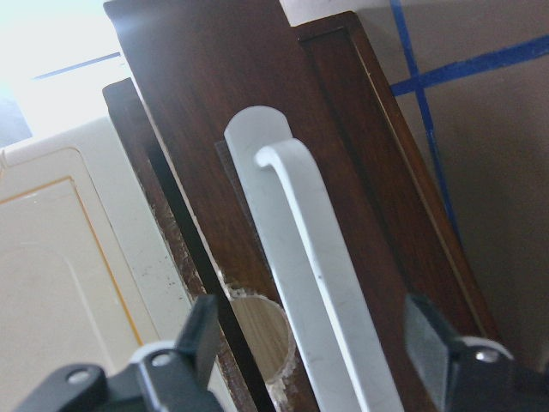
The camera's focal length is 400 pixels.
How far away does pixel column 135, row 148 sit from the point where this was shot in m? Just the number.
0.275
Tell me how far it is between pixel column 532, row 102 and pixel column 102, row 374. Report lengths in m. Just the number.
0.238
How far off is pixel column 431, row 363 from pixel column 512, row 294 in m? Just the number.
0.218
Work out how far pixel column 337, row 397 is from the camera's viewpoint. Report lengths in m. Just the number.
0.163
